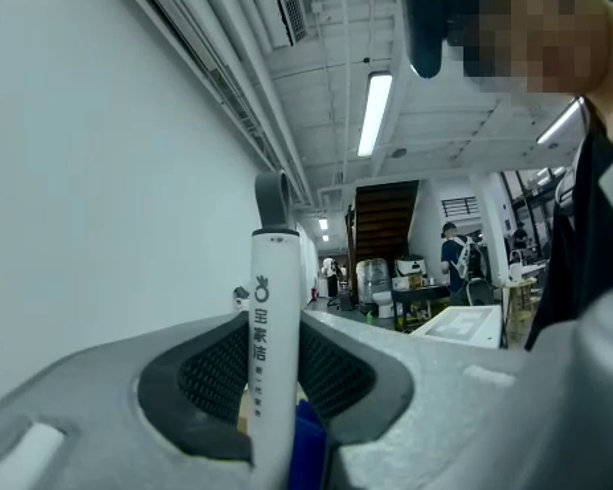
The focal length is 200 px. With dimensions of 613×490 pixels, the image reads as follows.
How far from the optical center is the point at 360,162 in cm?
321.3

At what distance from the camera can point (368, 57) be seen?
132.6cm

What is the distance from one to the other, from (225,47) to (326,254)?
5166 mm

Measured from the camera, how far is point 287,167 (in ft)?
8.16

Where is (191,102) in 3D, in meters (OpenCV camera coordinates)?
(-0.794, -0.995, 1.040)

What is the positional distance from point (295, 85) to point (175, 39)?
3.990 feet

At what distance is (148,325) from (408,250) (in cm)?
502.6

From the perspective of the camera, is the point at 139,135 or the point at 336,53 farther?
the point at 336,53

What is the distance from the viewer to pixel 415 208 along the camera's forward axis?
13.902 ft

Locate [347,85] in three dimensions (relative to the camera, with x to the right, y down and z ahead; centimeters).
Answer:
(40.7, -136.0, 141.5)

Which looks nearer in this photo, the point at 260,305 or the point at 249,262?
the point at 260,305

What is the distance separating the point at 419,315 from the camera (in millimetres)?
2929

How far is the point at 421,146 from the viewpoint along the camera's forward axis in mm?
2862

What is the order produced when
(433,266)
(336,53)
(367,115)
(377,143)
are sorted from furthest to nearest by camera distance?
(433,266)
(377,143)
(367,115)
(336,53)

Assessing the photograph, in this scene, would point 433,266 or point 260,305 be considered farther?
point 433,266

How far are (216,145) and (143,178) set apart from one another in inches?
32.96

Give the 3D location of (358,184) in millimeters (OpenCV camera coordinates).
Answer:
(949, -1062, 3489)

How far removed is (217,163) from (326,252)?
177.50 inches

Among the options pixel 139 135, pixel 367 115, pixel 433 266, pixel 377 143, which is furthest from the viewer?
pixel 433 266

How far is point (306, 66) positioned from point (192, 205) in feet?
5.20

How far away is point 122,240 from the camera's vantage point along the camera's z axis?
2.071 ft

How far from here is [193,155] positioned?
3.660ft

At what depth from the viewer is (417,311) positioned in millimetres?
2981
